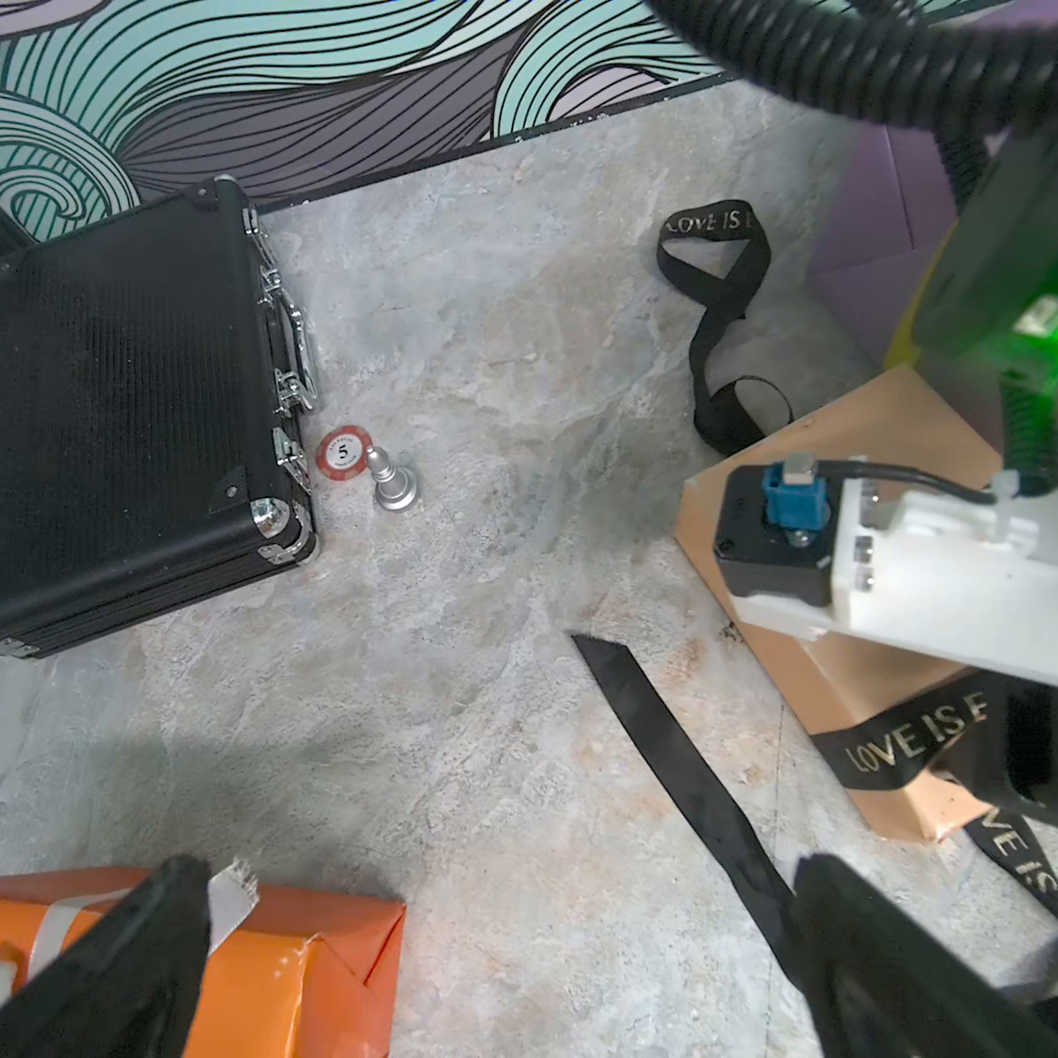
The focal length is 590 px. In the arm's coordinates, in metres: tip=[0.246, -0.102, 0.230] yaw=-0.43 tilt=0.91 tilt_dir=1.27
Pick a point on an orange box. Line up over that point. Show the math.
Orange box: pixel (305, 972)
Going straight down, the gripper lands at: (568, 847)
Offset right in the image ≈ -0.086 m
Offset up in the image ≈ -0.035 m
Image right, in the arm's axes = (cos(yaw), sin(yaw)) = (cos(-0.43), sin(-0.43)) = (0.909, -0.417)
Image up, in the arm's axes = (-sin(yaw), cos(yaw)) = (0.417, 0.909)
Move = offset right × image right + offset up × image up = -0.086 × (0.909, -0.417) + (-0.035) × (0.417, 0.909) = (-0.093, 0.004) m
Goal = tip + move = (0.246, -0.102) + (-0.093, 0.004) = (0.153, -0.098) m
Distance to move = √((-0.093)² + 0.004²) = 0.093 m
Already lined up (within 0.02 m)? 0.093 ≥ 0.02, so no
